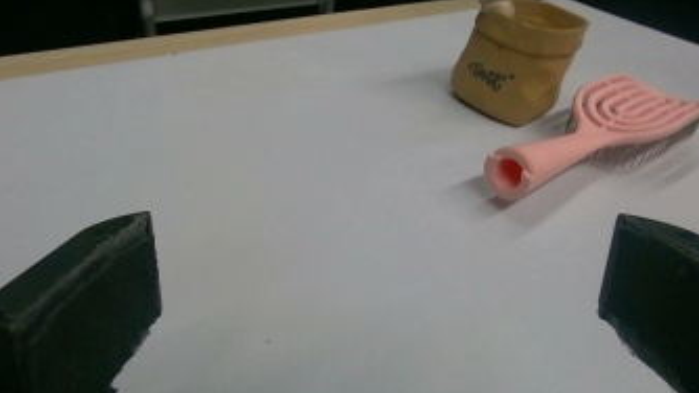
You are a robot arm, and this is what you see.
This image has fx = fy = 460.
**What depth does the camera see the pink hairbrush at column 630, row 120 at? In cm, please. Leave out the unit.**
31.6

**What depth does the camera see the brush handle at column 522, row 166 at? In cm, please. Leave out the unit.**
25.2

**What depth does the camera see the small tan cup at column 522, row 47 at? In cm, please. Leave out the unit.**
31.9

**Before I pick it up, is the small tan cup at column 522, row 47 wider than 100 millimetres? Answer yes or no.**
No

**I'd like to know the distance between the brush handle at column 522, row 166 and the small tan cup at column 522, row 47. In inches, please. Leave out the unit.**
4.5

